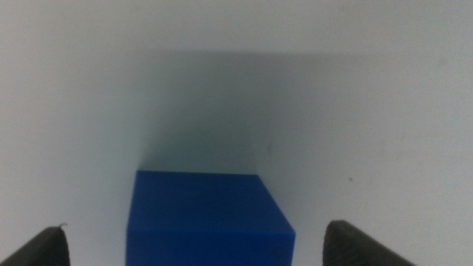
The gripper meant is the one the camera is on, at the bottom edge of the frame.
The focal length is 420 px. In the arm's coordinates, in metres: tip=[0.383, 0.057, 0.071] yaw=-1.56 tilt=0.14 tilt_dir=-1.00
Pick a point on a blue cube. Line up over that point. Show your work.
Blue cube: pixel (211, 236)
Going straight down, the gripper lands at: (189, 239)
Offset right in the image ≈ 0.007 m
Offset up in the image ≈ 0.000 m
Image right, in the arm's axes = (cos(yaw), sin(yaw)) = (cos(-1.56), sin(-1.56)) = (0.011, -1.000)
Image up, in the arm's axes = (-sin(yaw), cos(yaw)) = (1.000, 0.011)
Move = offset right × image right + offset up × image up = 0.007 × (0.011, -1.000) + 0.000 × (1.000, 0.011) = (0.000, -0.007) m
Goal = tip + move = (0.383, 0.057) + (0.000, -0.007) = (0.383, 0.050) m
Length of the move = √(0.000² + (-0.007)²) = 0.007 m
Lined up before the move (within 0.02 m)? 0.007 < 0.02, so yes
